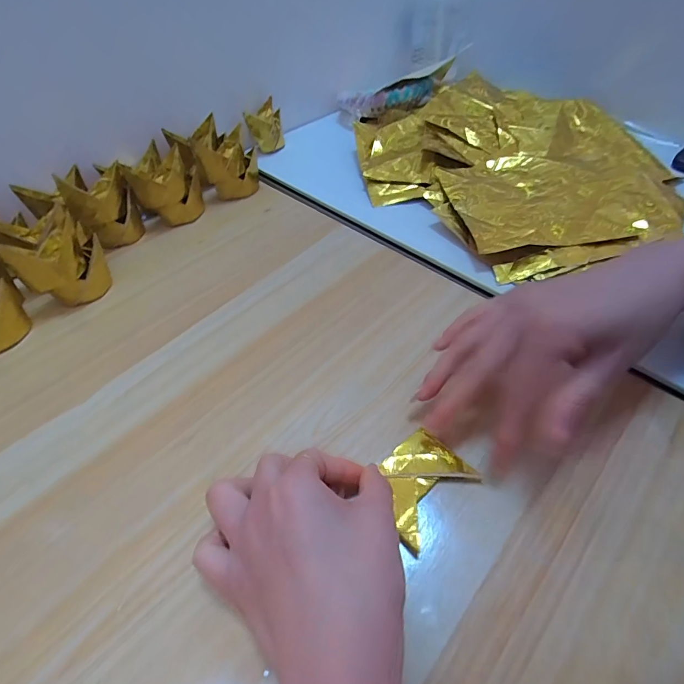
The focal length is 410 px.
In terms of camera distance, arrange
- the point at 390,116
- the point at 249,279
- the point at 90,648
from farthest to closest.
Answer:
the point at 390,116 → the point at 249,279 → the point at 90,648

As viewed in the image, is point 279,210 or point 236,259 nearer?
point 236,259

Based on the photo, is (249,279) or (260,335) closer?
(260,335)

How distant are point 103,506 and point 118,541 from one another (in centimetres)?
2.5

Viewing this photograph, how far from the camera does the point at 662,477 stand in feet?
0.808

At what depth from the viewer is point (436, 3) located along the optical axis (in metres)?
0.509

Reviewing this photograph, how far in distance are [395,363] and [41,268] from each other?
0.947ft

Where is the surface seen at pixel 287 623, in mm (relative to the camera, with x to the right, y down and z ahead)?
(-22, 112, 170)

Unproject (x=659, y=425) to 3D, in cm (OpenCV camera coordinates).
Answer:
(20.3, 5.3, 26.3)

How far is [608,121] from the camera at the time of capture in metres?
0.462

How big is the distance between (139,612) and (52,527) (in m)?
0.077

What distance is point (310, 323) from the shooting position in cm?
33.6

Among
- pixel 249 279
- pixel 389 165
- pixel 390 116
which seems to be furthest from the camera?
pixel 390 116

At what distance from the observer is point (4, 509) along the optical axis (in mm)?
254

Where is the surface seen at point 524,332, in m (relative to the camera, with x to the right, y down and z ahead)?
(0.096, -0.006, 0.216)

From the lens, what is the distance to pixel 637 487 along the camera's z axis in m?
0.243

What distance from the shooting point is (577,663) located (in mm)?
193

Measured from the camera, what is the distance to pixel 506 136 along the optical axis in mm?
444

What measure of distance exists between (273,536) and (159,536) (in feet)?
0.306

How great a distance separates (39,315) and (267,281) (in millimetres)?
193

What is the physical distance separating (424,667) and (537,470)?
11.7 cm

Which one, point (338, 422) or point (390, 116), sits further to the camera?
point (390, 116)

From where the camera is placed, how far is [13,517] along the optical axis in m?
0.251
